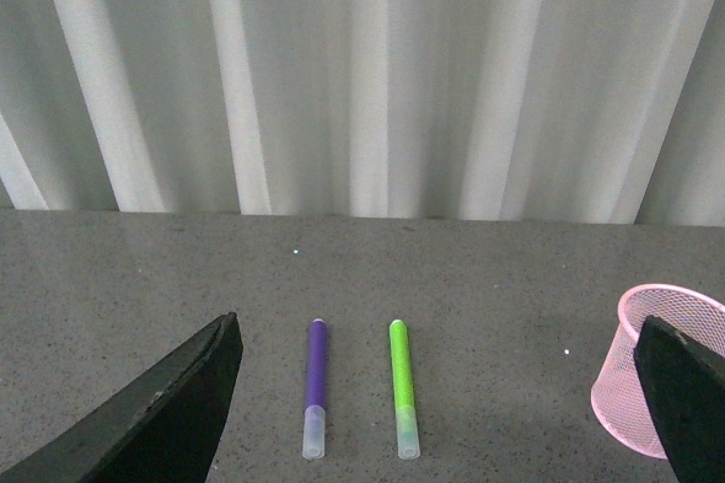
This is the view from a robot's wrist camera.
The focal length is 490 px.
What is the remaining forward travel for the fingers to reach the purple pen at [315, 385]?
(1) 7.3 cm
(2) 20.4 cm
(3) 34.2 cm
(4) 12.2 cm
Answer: 2
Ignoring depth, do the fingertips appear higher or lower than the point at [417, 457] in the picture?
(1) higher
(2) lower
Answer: 1
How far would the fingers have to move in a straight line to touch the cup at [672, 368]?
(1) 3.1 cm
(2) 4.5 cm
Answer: 2
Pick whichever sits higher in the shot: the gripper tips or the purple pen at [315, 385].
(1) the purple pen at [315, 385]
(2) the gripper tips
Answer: 2
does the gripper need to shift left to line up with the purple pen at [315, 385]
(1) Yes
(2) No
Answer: 1
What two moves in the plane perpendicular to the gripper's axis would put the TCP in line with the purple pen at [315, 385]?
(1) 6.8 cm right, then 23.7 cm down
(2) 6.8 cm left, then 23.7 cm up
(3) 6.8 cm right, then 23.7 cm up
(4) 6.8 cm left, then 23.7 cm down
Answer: 4
